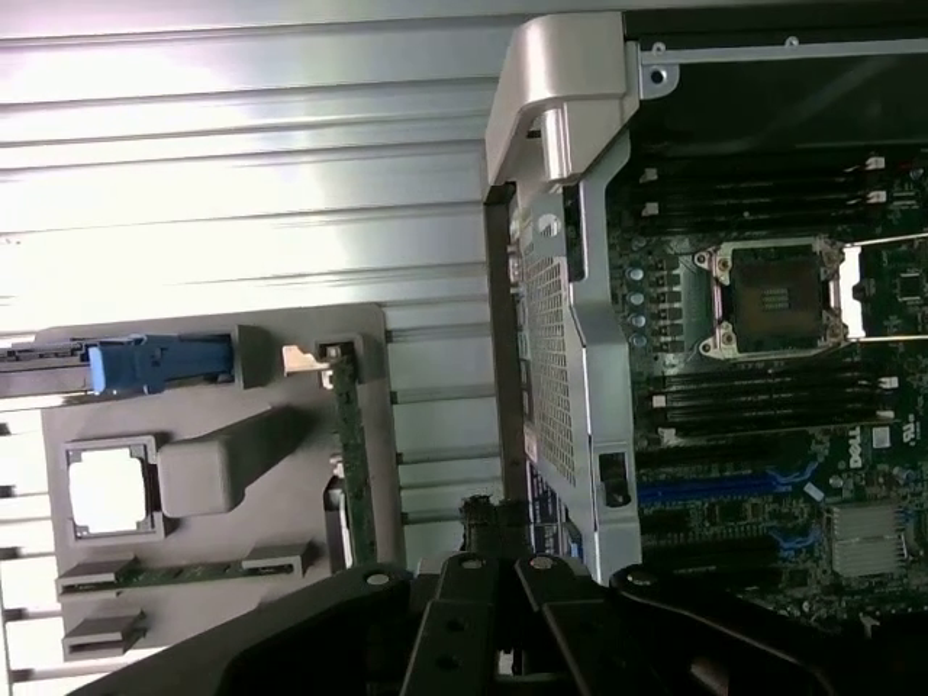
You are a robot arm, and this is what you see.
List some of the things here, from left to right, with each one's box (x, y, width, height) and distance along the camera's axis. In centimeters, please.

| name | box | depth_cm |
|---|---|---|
| gray foam tray | [36, 304, 367, 343] | 36.4 |
| blue plastic latch part | [87, 335, 146, 59] | 22.6 |
| open computer chassis | [487, 3, 441, 623] | 35.7 |
| green computer motherboard | [608, 146, 320, 480] | 35.9 |

